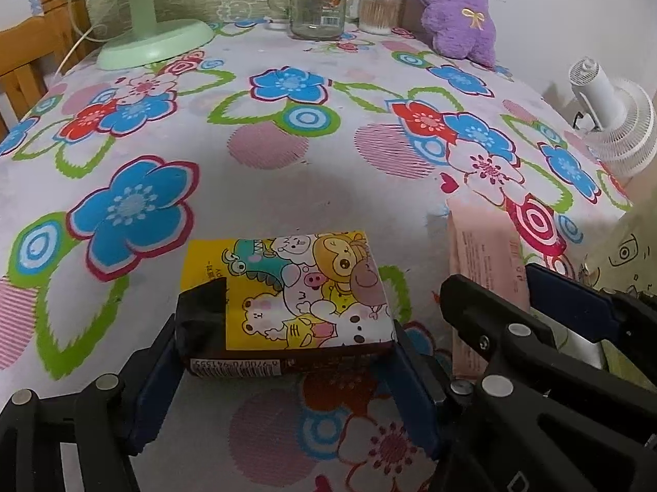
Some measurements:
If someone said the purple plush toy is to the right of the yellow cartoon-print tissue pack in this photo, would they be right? Yes
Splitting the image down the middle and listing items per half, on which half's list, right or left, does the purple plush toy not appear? Left
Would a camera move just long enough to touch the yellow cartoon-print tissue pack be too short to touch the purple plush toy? Yes
